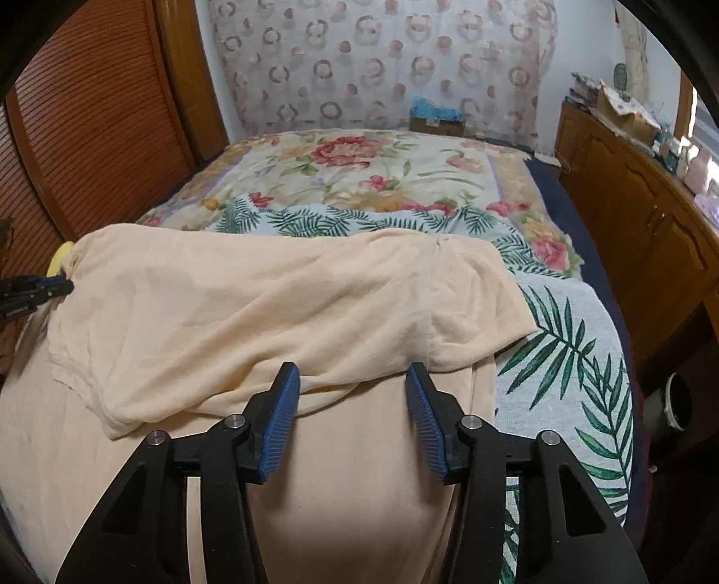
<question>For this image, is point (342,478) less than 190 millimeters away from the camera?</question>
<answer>Yes.</answer>
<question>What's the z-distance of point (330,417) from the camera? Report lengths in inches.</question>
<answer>4.4 inches.</answer>
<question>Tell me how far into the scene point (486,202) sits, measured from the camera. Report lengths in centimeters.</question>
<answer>67.6 centimeters.</answer>
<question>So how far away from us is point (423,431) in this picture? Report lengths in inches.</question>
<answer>3.3 inches.</answer>
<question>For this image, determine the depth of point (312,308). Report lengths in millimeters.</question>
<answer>139 millimeters.</answer>
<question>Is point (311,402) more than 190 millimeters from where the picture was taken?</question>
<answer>No.</answer>
